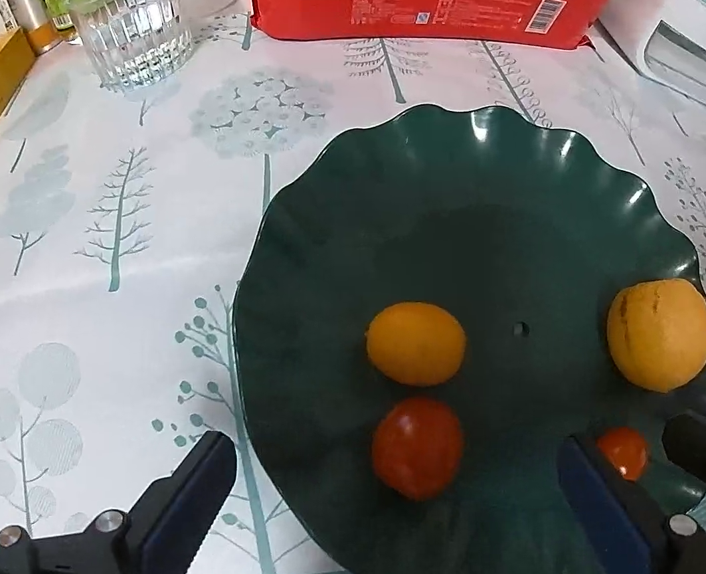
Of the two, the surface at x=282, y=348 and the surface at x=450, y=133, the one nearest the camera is the surface at x=282, y=348.
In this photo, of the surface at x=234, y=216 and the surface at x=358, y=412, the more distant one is the surface at x=234, y=216.
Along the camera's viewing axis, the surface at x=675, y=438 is 9.5 centimeters out.
